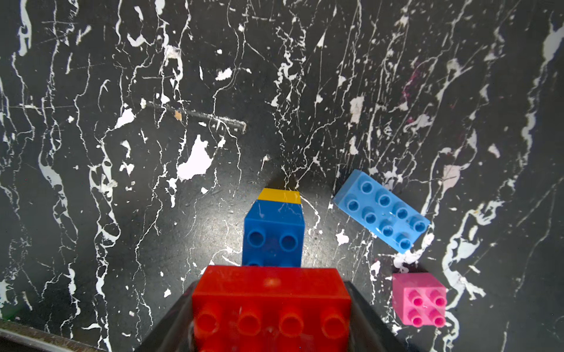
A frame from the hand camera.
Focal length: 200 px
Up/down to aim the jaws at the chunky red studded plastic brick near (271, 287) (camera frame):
up
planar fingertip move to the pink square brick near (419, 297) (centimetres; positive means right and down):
11.3, 5.9
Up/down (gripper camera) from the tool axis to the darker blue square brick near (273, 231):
up
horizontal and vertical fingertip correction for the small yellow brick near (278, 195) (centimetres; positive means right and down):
0.2, -0.8
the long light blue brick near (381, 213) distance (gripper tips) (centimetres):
10.3
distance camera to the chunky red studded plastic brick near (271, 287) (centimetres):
8.2
